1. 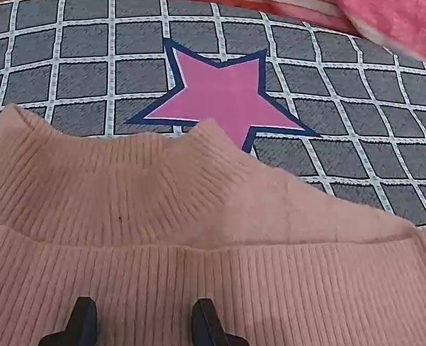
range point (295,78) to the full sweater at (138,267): 199 millimetres
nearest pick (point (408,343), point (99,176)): point (408,343)
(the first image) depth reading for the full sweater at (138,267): 127 millimetres
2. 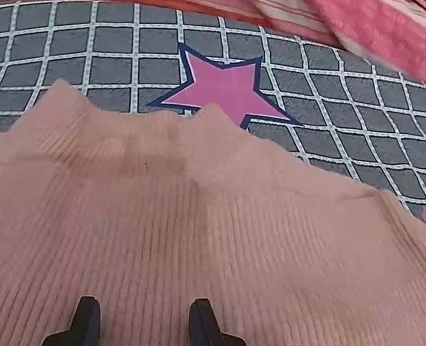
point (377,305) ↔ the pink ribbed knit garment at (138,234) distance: 117 millimetres
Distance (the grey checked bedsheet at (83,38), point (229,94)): 148 millimetres
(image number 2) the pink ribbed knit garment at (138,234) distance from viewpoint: 146 millimetres
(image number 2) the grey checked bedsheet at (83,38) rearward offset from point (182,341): 180 millimetres
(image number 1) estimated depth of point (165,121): 215 millimetres
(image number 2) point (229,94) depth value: 290 millimetres
